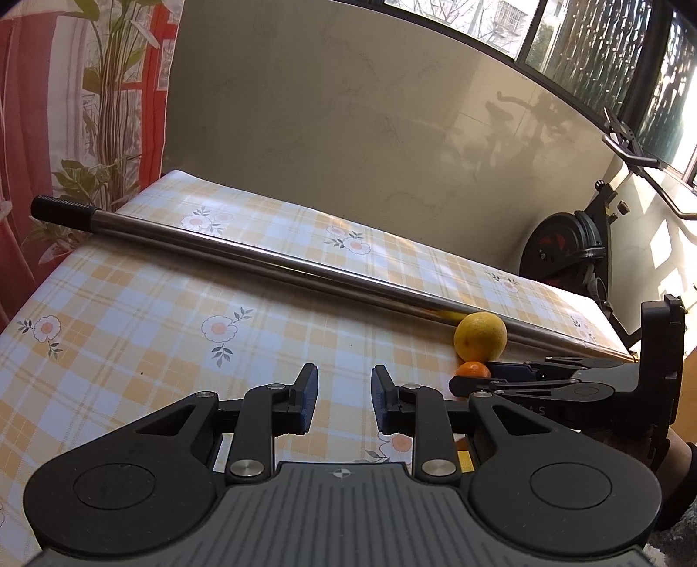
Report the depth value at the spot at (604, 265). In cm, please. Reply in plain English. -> The spot at (604, 265) appears at a camera distance of 93cm.
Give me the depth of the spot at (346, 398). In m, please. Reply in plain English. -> The spot at (346, 398) sits 0.26m from the camera.
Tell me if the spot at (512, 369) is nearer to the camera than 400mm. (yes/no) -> yes
